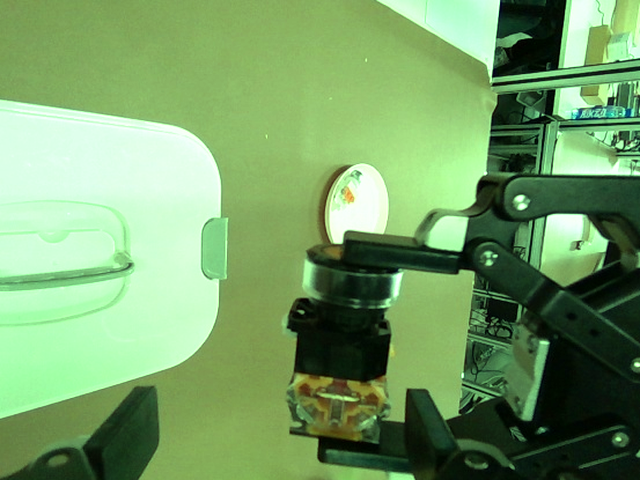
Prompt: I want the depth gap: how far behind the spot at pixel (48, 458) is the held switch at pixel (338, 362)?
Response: 1.5 inches

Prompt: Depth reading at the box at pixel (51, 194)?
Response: 13.3 inches

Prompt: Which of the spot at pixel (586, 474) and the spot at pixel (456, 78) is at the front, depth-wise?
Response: the spot at pixel (586, 474)

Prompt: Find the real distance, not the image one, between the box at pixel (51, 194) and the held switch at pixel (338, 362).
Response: 11.8 inches

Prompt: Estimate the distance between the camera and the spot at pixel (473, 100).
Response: 47.5 inches

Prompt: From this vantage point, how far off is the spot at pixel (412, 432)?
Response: 5.5 inches

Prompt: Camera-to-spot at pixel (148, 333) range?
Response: 16.3 inches

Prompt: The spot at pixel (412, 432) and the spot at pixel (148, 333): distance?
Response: 13.2 inches

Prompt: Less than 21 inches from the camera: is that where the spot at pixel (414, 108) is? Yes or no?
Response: no

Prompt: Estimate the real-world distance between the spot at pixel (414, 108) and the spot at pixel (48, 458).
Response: 38.9 inches

